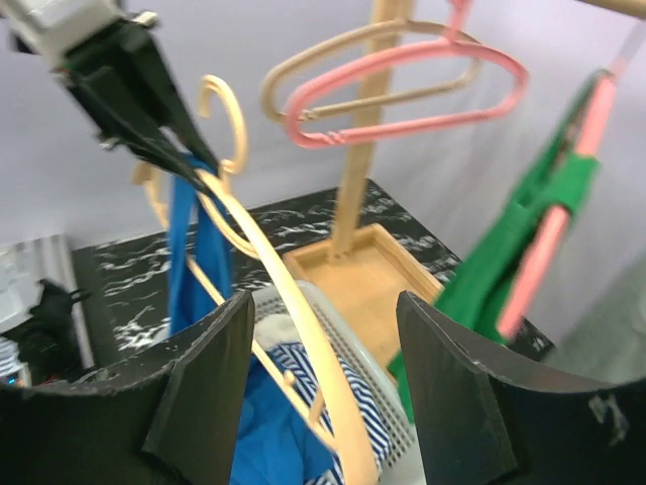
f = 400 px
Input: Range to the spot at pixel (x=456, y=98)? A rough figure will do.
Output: 0.78 m
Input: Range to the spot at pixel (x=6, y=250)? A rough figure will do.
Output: 0.76 m
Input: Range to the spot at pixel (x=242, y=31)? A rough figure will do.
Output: 0.74 m
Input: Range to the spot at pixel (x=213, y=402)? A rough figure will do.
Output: 0.10 m
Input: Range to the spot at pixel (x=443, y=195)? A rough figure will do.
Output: 0.89 m
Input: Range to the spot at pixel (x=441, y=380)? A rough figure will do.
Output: 0.09 m
